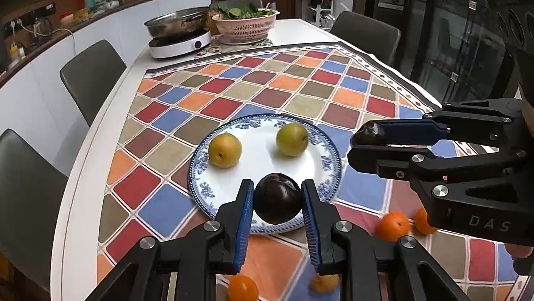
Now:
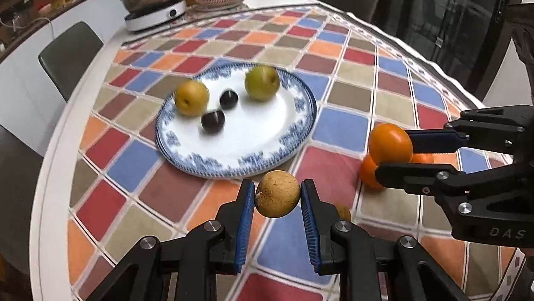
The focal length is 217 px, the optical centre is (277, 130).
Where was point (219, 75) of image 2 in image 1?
[248, 124]
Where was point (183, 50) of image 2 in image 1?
[210, 89]
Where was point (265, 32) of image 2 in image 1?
[291, 76]
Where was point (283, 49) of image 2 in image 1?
[309, 97]
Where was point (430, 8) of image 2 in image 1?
[446, 39]
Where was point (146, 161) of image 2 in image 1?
[179, 208]
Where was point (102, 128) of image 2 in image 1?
[130, 164]
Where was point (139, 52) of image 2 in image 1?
[165, 85]
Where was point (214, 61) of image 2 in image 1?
[242, 106]
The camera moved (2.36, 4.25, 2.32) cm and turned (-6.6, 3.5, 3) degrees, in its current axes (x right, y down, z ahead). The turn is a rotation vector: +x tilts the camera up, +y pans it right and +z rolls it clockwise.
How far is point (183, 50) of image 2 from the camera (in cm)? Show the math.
Match in image 1: (210, 89)
Lens distortion: too large to triangulate
Depth by eye ~ 44.8 cm
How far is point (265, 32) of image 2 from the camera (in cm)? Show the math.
Match in image 1: (291, 76)
Lens distortion: too large to triangulate
Depth by eye ~ 49.7 cm
